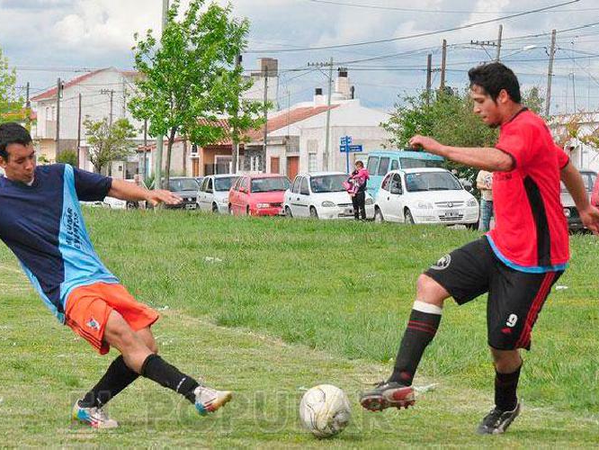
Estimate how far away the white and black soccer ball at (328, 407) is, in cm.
675.4
